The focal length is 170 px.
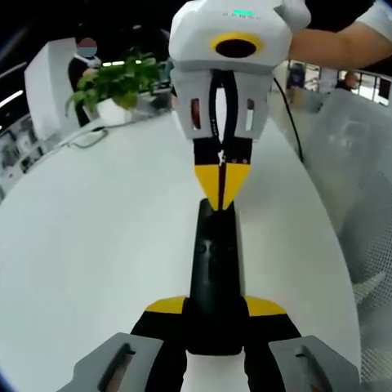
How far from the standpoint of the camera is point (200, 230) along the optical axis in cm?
15.7

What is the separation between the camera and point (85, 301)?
0.397ft

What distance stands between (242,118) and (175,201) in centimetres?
12.4

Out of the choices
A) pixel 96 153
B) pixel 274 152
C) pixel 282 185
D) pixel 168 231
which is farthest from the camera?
pixel 96 153

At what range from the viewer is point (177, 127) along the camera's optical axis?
1.489 feet

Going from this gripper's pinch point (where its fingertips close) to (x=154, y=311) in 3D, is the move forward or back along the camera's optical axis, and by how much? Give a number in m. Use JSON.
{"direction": "back", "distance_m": 0.040}

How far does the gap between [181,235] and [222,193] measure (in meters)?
0.06

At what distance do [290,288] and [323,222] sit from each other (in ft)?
0.30

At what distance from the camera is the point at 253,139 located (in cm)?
13.4

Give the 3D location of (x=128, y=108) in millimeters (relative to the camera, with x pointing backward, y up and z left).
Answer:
(-555, 329, 259)

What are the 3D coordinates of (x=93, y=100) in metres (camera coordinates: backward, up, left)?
(-0.463, 0.341, 0.370)

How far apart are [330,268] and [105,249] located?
23.0 cm

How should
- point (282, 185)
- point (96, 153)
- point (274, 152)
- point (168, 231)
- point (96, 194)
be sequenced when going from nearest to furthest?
point (168, 231) → point (282, 185) → point (96, 194) → point (274, 152) → point (96, 153)

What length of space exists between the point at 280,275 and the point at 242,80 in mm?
165

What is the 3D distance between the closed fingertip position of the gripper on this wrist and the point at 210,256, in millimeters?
19

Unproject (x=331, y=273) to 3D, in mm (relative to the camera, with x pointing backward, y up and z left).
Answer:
(-109, -68, -120)

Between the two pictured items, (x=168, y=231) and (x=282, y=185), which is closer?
(x=168, y=231)

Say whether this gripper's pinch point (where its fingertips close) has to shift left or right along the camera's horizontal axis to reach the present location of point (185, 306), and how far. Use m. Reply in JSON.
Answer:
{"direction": "left", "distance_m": 0.021}

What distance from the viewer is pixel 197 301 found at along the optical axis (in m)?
0.11

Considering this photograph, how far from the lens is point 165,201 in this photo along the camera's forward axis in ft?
0.70

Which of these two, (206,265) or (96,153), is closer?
(206,265)

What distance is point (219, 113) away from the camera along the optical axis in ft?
1.66

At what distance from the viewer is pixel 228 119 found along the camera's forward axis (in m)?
0.14

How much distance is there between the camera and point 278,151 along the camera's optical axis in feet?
0.93

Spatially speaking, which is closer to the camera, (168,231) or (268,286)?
(268,286)

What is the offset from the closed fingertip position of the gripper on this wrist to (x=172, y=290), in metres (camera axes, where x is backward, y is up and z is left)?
(-0.007, -0.017, 0.034)

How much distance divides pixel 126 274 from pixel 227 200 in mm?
119
